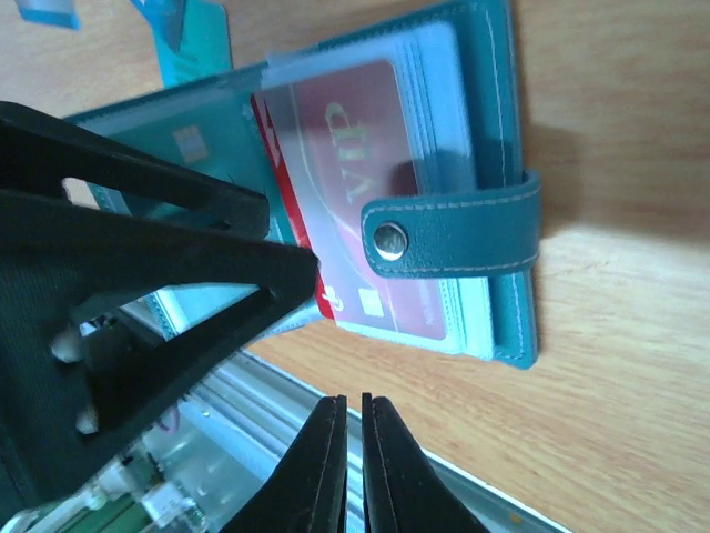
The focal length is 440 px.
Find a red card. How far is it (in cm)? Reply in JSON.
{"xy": [341, 156], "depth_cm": 12.7}
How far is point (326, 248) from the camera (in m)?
0.150
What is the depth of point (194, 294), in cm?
15.2
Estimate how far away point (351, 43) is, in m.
0.112
